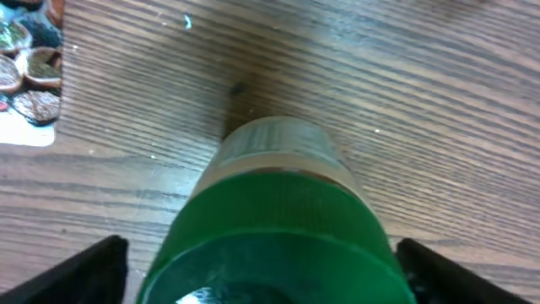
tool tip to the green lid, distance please Roughly 4.2 centimeters.
